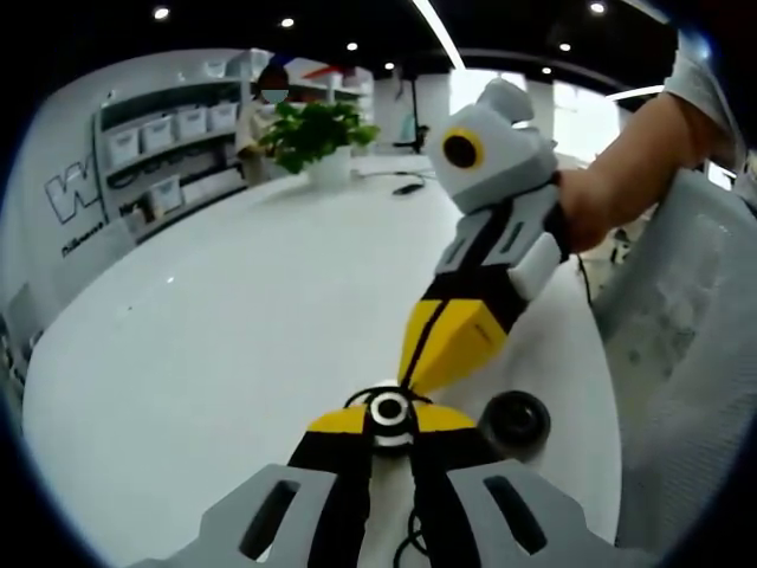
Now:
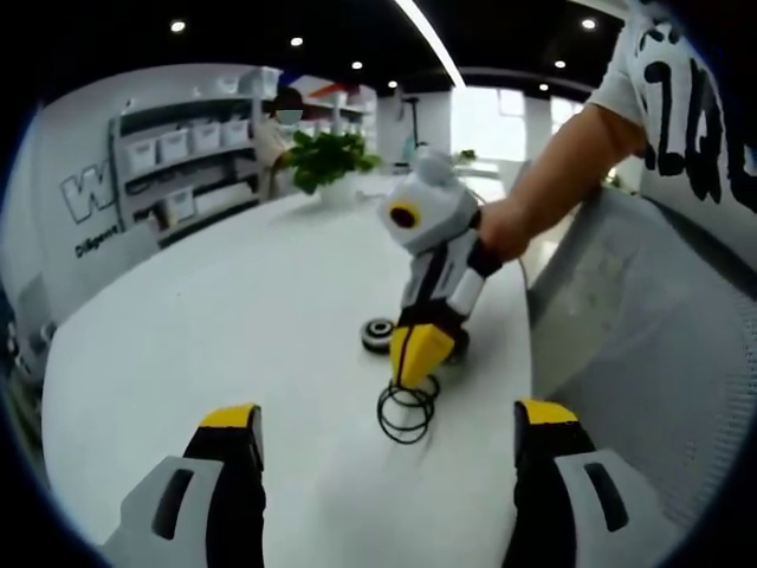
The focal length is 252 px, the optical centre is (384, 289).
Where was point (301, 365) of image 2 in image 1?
[255, 463]
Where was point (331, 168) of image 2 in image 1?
[320, 142]
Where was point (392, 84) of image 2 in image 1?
[389, 66]
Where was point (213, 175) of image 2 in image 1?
[201, 163]
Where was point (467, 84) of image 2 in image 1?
[467, 66]
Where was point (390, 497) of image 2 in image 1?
out of view
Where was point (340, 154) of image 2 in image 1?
[330, 125]
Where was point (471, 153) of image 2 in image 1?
hidden
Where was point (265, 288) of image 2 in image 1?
[220, 303]
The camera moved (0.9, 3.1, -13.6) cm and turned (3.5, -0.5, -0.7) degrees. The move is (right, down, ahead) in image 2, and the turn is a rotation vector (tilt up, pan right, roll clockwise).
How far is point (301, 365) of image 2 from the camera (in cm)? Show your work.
In image 1: (255, 463)
Lens distortion: too large to triangulate
Depth ≈ 23.8 cm
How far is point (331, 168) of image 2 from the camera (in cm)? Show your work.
In image 1: (320, 142)
Lens distortion: too large to triangulate
Depth ≈ 76.0 cm
